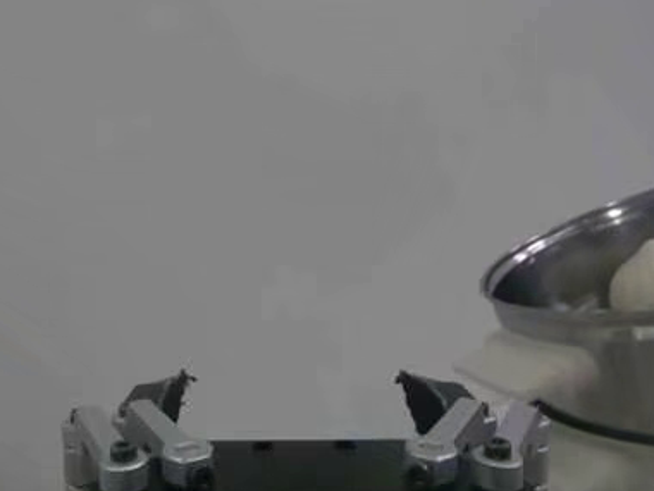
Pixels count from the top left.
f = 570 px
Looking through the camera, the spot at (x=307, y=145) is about 66.0 centimeters away.
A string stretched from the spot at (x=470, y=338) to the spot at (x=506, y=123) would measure 25.9 centimeters.
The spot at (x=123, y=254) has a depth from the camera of 65.5 centimeters.
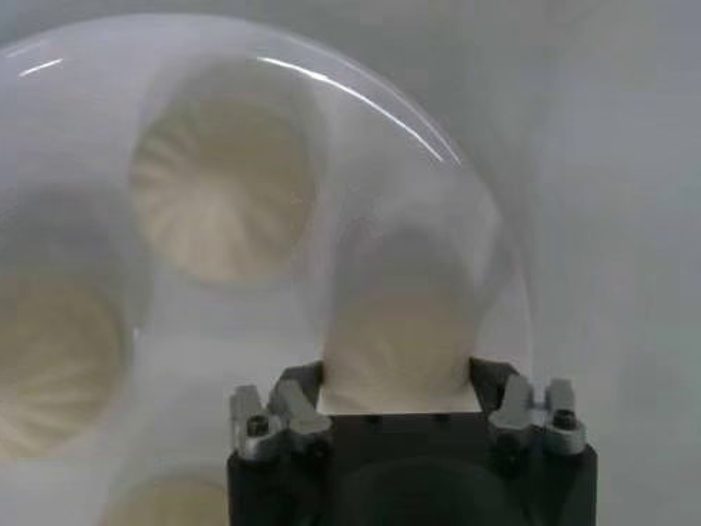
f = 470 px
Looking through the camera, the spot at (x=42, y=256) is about 22.5 centimeters away.
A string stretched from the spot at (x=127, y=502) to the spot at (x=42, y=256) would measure 12.4 centimeters.
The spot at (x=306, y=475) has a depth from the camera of 14.1 centimeters.
